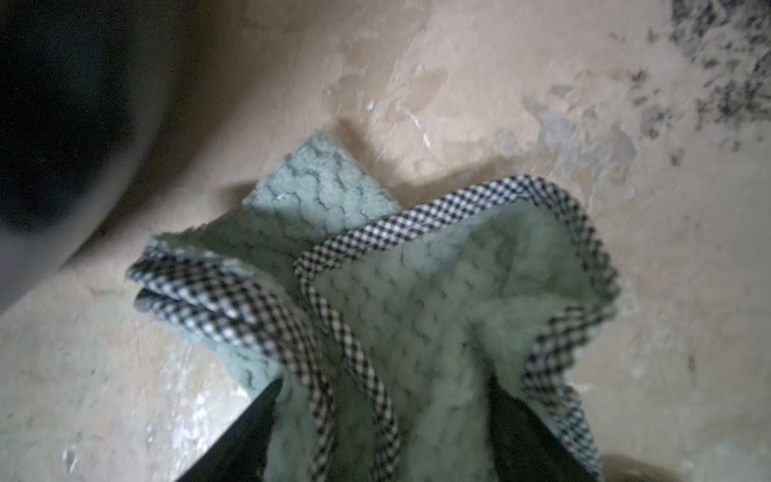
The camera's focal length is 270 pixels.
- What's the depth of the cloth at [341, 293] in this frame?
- 95 millimeters
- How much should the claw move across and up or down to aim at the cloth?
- Left 16 millimeters, up 30 millimeters
